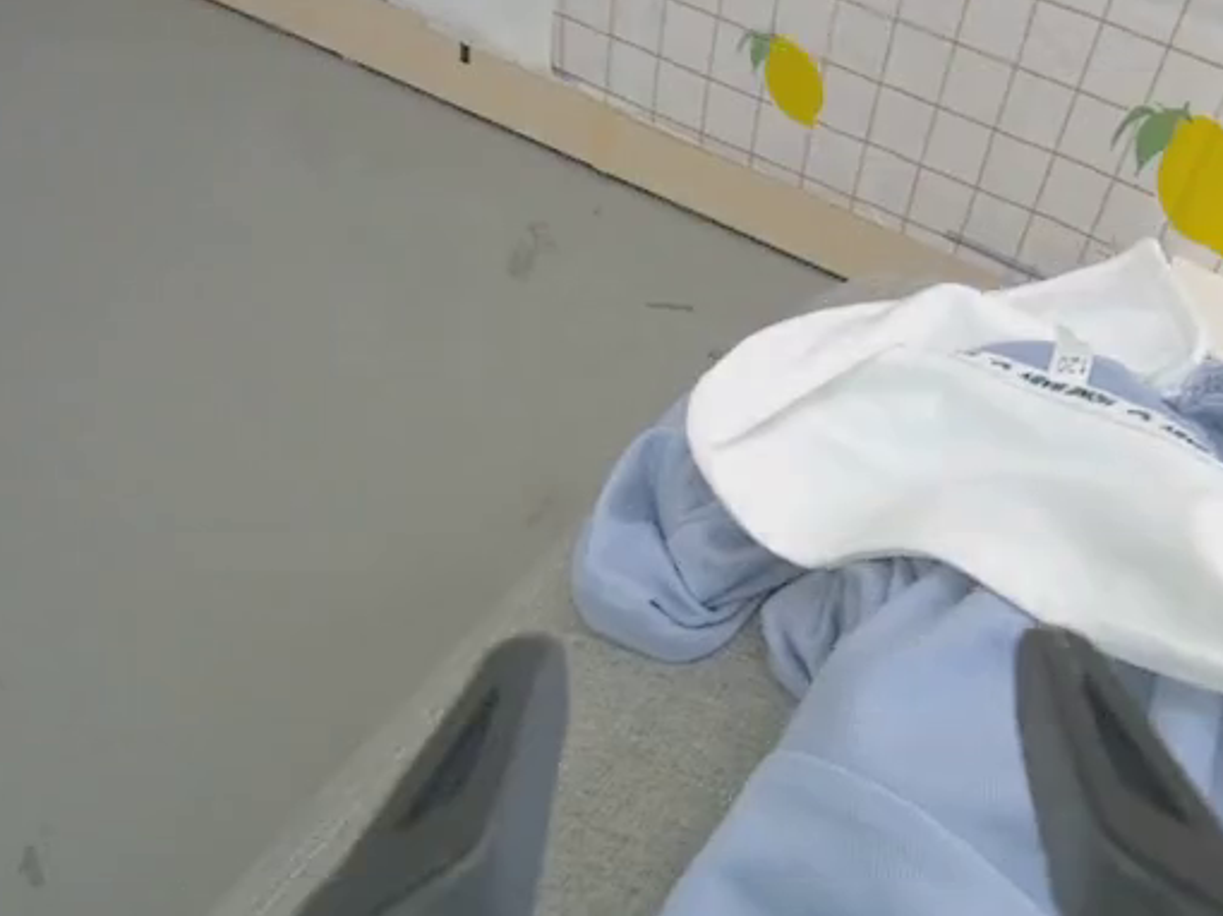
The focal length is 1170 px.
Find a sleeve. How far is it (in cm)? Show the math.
Pixel: (670, 571)
Opposite edges: (610, 478), (726, 643)
Apparent size = sqrt((726 - 610)^2 + (643 - 478)^2) = 202 px
Physical size: about 5.5 cm
Depth = focal length * physical size / apparent size = 1170 * 5.5 / 202 = 31.9 cm
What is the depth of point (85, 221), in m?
0.99
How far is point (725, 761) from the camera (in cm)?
28.8
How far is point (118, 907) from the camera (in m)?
0.62
